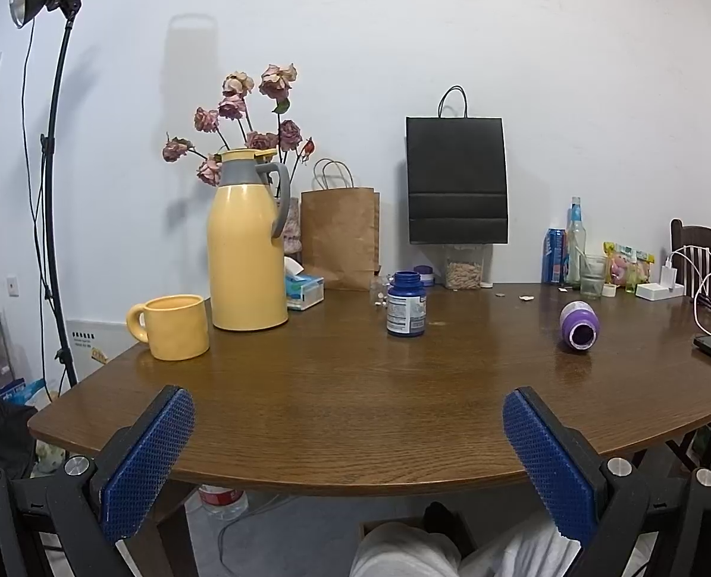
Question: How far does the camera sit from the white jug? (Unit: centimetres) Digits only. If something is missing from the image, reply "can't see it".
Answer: can't see it

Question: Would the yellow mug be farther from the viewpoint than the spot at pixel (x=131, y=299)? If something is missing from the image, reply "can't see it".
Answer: No.

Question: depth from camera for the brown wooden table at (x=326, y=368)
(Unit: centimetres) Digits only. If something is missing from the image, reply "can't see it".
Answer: 46.1

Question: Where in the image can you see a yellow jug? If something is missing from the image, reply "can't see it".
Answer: (x=246, y=243)

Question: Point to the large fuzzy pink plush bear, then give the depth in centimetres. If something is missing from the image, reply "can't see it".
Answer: can't see it

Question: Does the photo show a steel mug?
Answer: No.

